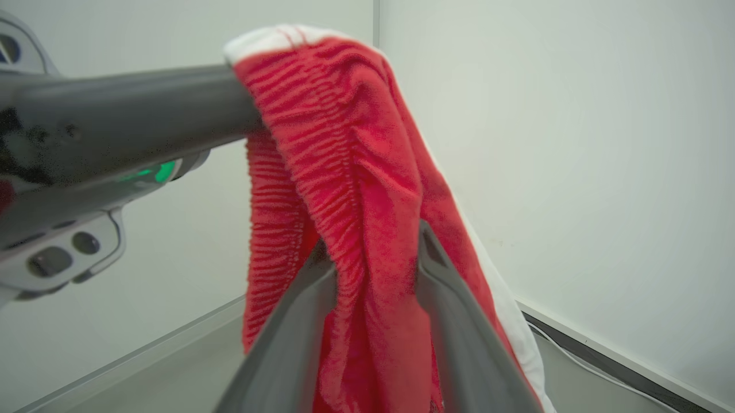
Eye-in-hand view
(1) What distance is point (675, 49) from the camera at? [cm]
Solution: 35.3 cm
